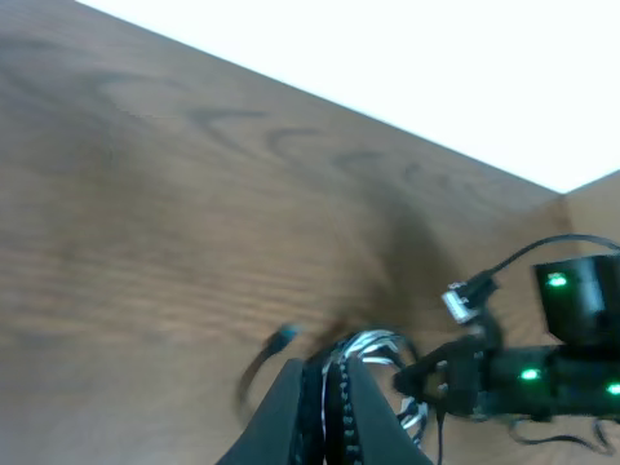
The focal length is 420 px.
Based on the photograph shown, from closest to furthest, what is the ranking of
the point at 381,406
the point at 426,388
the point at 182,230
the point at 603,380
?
the point at 381,406, the point at 603,380, the point at 426,388, the point at 182,230

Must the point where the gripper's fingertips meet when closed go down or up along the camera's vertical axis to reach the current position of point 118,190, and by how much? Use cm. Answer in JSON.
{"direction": "up", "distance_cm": 7.3}

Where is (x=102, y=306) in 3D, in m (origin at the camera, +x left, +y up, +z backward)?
(0.174, -0.062, -0.358)

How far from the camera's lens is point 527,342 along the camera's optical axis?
68.5 cm

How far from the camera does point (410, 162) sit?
679mm

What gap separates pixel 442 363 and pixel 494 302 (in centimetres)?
34.0

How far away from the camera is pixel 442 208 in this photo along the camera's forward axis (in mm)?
682

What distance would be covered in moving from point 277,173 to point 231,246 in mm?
117

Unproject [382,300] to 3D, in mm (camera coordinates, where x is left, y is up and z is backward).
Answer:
(-94, -87, -538)

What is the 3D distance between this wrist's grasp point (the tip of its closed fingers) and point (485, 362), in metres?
0.31

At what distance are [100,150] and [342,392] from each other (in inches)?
15.66

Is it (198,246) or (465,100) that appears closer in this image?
(198,246)

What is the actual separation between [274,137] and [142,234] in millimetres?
212

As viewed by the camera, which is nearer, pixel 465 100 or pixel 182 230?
pixel 182 230

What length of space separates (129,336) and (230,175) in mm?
201

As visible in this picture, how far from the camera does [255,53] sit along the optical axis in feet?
1.73

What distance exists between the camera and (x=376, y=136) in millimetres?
651

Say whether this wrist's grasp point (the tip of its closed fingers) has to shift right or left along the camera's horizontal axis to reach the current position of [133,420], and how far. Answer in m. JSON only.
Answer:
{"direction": "left", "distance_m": 0.145}

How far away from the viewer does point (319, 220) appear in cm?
52.4

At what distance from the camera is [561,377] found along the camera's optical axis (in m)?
0.31

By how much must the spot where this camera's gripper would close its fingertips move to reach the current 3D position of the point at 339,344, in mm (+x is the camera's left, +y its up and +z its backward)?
(-30, -89, -367)

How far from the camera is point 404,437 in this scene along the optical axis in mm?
61

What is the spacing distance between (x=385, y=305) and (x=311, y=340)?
125mm

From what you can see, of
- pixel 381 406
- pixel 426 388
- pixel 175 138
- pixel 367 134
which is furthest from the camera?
pixel 367 134

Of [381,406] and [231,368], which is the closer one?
[381,406]

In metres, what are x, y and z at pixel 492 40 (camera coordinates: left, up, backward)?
(-0.240, 0.252, -0.539)

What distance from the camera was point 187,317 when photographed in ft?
1.29
